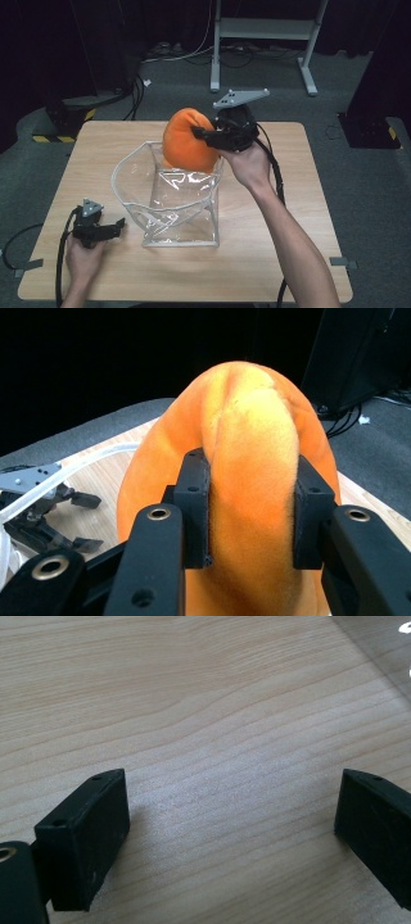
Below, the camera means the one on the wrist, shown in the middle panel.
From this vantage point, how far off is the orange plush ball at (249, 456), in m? 0.080 metres from the camera.
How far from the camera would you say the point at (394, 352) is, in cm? 139.4 centimetres.
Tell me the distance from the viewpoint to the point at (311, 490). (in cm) Roughly 7.6 centimetres from the viewpoint.
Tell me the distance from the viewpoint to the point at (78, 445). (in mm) 1514 millimetres, roughly.
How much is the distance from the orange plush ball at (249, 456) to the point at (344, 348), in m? That's roughly 1.419 metres.
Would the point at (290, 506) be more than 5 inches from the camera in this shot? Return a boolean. False
